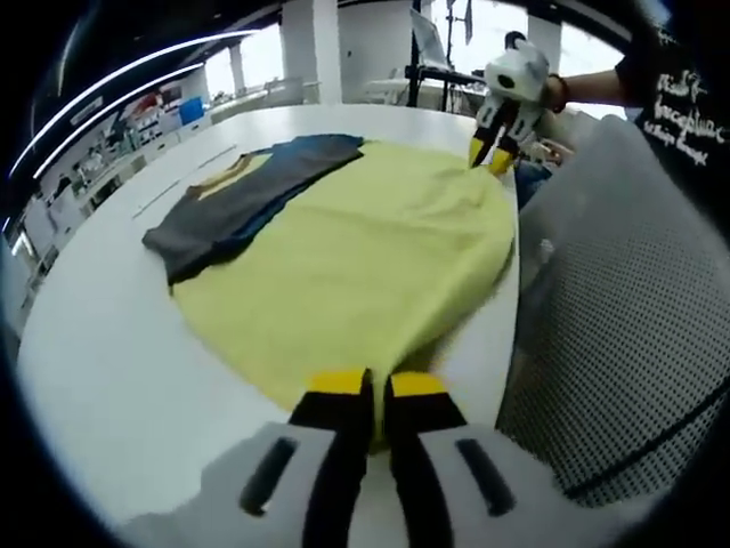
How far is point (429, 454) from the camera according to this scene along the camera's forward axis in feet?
0.165

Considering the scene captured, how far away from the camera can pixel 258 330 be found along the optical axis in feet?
0.467

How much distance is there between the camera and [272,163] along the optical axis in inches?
12.46

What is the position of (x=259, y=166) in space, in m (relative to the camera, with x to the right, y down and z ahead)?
(-0.178, -0.159, 0.318)

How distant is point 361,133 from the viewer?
16.46 inches

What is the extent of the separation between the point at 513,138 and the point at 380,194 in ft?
0.615

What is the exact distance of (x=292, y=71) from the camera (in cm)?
307.9

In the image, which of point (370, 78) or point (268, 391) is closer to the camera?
point (268, 391)

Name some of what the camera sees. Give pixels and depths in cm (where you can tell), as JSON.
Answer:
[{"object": "white table", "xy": [103, 343]}, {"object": "pale yellow garment", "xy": [365, 246], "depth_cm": 19.4}, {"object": "grey mesh chair", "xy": [615, 297]}]

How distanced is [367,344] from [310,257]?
0.086 m

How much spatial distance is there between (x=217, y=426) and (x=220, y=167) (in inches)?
17.23

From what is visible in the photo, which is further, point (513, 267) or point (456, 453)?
point (513, 267)

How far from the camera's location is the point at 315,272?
6.92 inches

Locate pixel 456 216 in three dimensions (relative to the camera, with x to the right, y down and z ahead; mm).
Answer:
(79, -51, 219)

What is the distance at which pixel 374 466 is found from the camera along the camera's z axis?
0.092 metres

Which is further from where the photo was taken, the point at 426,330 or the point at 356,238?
the point at 356,238

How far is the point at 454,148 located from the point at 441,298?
31.8 centimetres

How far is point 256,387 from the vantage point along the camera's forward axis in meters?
0.117
